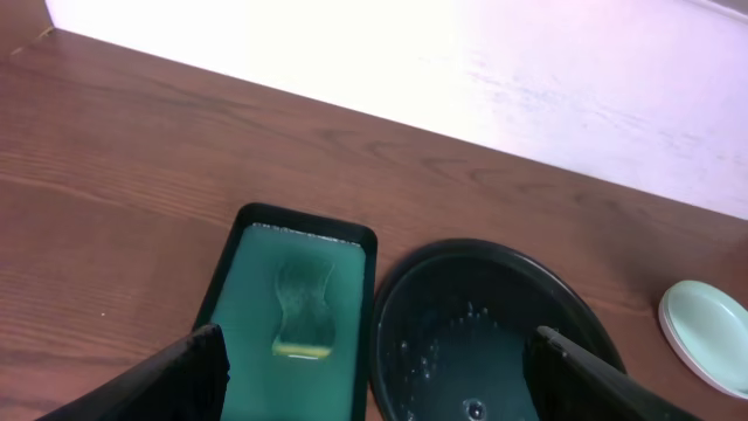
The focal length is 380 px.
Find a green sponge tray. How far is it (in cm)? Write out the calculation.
Position in the image: (286, 302)
Edges: (200, 309), (369, 321)
Size in the image = √((369 − 200)² + (321 − 309)²) = 169 px
True size ≈ 19.7 cm
Depth = focal length × true size / size in the image = 380 × 19.7 / 169 = 44.3 cm
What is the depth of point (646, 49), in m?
0.634
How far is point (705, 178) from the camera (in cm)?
81.2
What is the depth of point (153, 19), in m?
0.657
